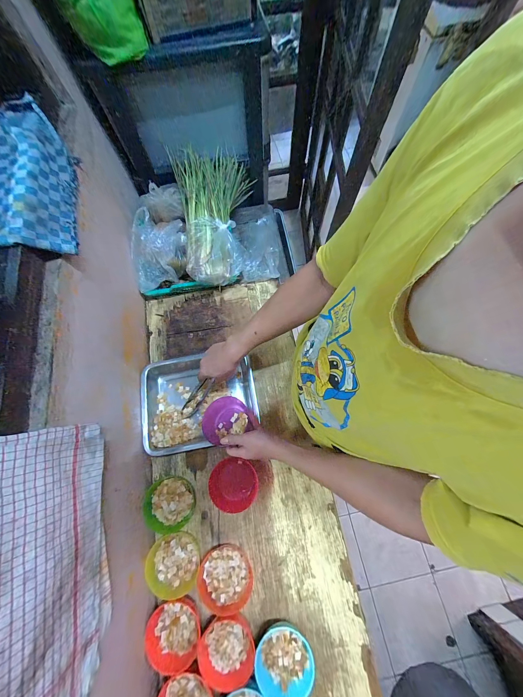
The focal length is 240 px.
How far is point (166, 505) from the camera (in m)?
0.573
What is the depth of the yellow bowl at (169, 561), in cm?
55.5
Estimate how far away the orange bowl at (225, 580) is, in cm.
54.5
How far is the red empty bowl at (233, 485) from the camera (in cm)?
59.5
